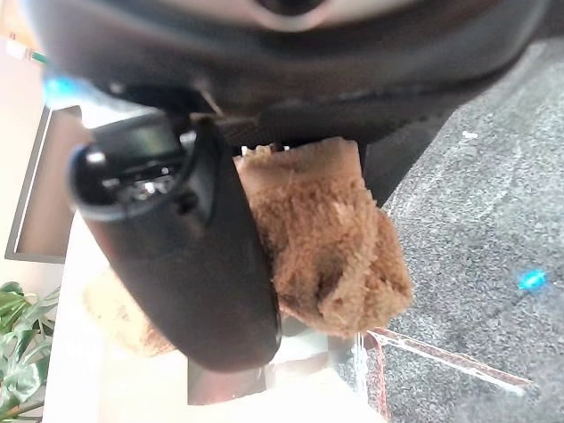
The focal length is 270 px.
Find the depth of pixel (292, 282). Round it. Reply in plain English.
Looks like 7 cm.
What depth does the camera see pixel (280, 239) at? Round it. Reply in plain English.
Roughly 7 cm from the viewpoint.
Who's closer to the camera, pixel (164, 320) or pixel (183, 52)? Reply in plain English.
Pixel (183, 52) is nearer.
